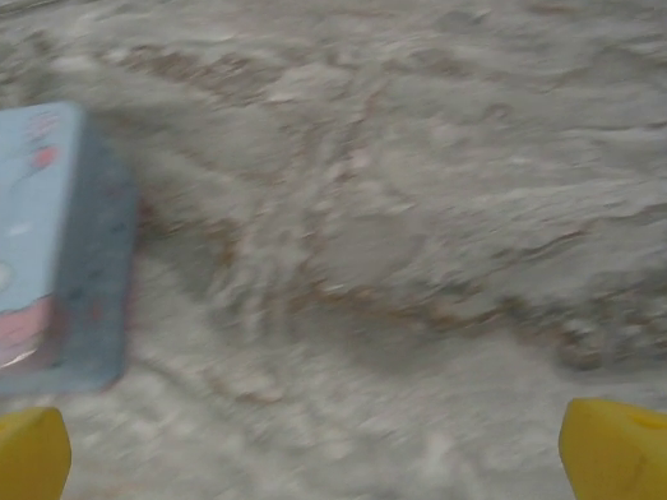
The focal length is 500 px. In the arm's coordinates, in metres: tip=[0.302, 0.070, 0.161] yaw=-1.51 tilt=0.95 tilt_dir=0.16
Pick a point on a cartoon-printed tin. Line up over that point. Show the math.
Cartoon-printed tin: at (19, 200)
Spot straight below the gripper: (358, 471)
Offset right in the image ≈ -0.137 m
Offset up in the image ≈ 0.103 m
Image right, in the arm's axes = (cos(yaw), sin(yaw)) = (cos(-1.51), sin(-1.51)) = (0.061, -0.998)
Image up, in the arm's axes = (-sin(yaw), cos(yaw)) = (0.998, 0.061)
Move = offset right × image right + offset up × image up = -0.137 × (0.061, -0.998) + 0.103 × (0.998, 0.061) = (0.094, 0.143) m
Target = tip + move = (0.302, 0.070) + (0.094, 0.143) = (0.396, 0.213) m
Length of the move = √(0.094² + 0.143²) = 0.171 m
Lined up before moving (within 0.02 m)? 0.171 ≥ 0.02, so no
